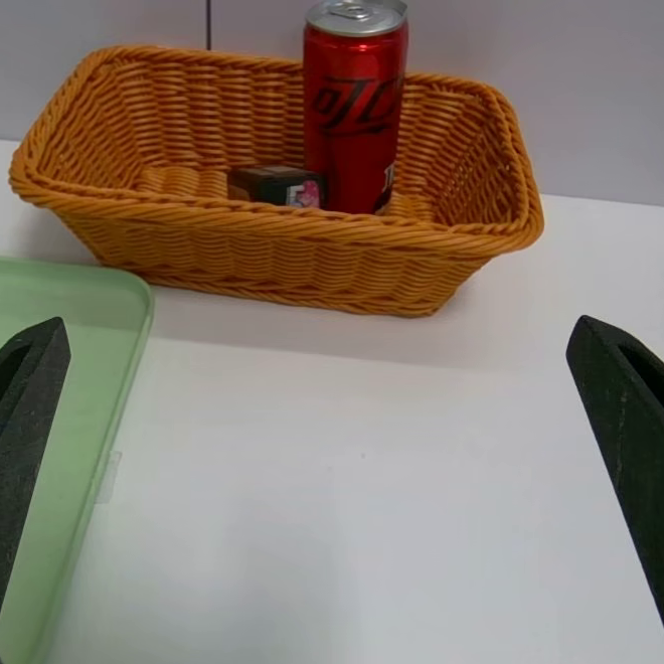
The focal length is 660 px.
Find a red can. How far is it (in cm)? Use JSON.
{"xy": [355, 31], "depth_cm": 32.8}
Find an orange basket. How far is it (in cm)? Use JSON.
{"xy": [162, 117], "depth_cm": 48.6}
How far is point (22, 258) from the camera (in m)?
0.44
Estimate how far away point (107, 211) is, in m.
0.34
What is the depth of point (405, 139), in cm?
48.0
